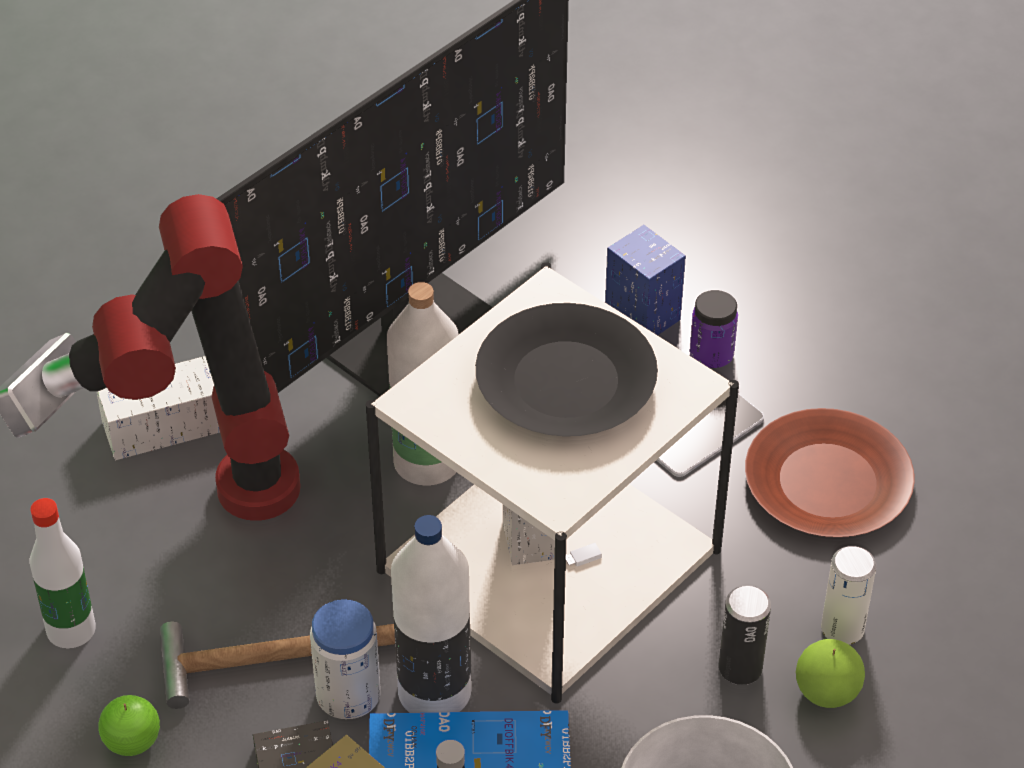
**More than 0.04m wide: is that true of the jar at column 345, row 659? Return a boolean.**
true

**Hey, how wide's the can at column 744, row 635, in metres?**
0.05m

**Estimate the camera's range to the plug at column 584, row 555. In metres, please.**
2.93m

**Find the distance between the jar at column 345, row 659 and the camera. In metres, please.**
2.70m

